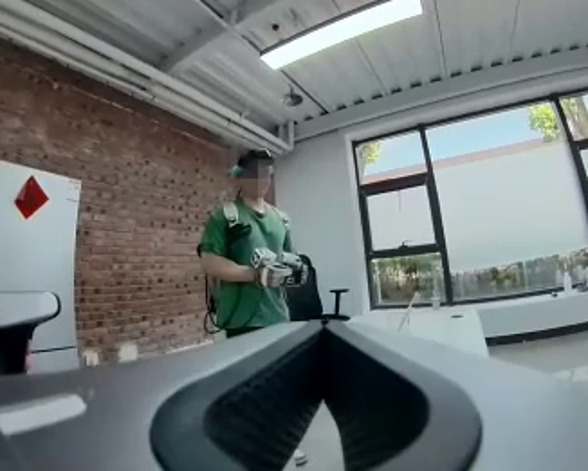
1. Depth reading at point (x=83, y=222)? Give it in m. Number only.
1.74
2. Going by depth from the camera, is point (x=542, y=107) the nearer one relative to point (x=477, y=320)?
No.
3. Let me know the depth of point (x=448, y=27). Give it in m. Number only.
1.63
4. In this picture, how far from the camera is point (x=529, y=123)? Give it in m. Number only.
2.16
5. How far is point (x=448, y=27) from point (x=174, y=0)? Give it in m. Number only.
2.20
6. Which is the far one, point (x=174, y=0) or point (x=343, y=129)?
point (x=343, y=129)
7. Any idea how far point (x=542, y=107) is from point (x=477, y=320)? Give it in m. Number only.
2.91
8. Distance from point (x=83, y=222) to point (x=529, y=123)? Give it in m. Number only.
4.28
